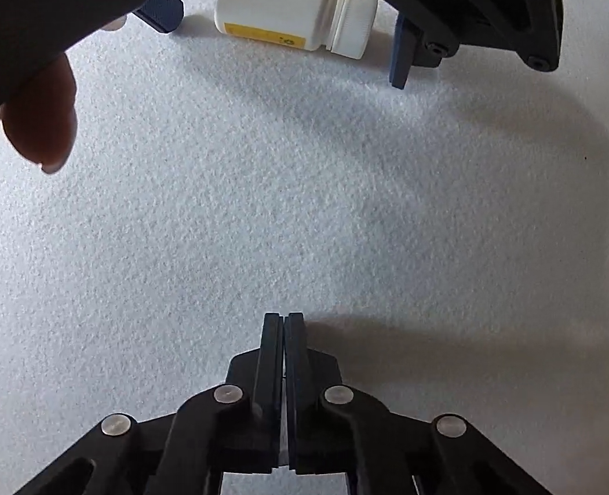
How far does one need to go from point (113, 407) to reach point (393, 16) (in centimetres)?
26.0

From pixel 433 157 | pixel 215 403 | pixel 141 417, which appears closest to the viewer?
pixel 215 403

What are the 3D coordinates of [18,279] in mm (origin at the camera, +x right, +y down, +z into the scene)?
(-151, 19, 145)

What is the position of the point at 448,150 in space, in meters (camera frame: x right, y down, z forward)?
(0.074, -0.049, 0.168)

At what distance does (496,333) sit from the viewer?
161mm

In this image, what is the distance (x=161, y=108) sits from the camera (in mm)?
159

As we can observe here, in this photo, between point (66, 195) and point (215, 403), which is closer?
point (215, 403)

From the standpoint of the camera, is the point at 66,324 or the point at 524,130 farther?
the point at 524,130

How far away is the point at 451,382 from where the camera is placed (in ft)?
0.515

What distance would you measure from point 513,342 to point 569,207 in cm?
8.8

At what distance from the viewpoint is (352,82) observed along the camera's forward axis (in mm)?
167

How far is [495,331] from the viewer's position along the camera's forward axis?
0.528 ft

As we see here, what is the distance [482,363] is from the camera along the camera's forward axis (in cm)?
15.9

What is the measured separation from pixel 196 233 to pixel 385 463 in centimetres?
12.4

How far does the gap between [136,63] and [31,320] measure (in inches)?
5.90

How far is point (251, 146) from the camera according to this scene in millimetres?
160

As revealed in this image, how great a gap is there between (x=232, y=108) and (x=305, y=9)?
0.059 meters

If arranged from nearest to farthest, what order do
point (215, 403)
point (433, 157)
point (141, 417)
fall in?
1. point (215, 403)
2. point (141, 417)
3. point (433, 157)

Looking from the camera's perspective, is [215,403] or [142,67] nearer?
[215,403]

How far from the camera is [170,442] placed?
6.7cm

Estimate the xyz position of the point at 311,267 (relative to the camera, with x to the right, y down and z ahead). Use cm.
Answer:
(0.3, 0.9, 15.7)

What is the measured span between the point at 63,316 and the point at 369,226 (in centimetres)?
15.6

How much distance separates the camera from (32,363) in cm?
14.2
